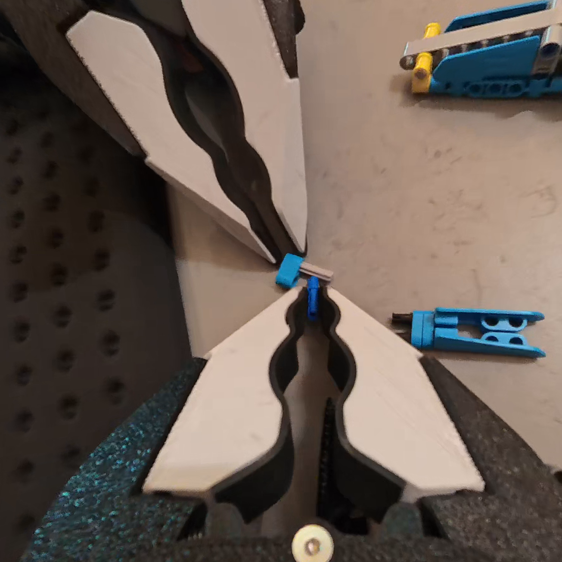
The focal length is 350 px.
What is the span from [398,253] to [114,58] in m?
0.124

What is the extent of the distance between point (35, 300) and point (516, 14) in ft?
0.811

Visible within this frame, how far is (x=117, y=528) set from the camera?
0.183ft

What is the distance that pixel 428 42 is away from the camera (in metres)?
0.163

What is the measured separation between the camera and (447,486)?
0.056m

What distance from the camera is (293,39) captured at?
0.410 ft

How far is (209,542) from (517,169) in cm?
17.1

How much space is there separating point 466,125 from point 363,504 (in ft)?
0.540

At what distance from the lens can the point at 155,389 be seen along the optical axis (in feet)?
0.480

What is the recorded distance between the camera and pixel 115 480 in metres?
0.064

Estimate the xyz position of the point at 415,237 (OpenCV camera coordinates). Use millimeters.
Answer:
(60, -18, 150)

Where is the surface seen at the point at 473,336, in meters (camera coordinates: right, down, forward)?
(0.076, 0.022, 0.127)

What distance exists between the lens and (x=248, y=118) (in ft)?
0.443

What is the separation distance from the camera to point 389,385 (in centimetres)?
8.1

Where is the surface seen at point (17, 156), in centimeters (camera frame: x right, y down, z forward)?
(-14.5, -6.6, 22.2)

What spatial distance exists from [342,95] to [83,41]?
11.3 cm

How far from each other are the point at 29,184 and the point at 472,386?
24.1 centimetres

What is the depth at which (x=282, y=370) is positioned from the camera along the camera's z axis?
0.098m
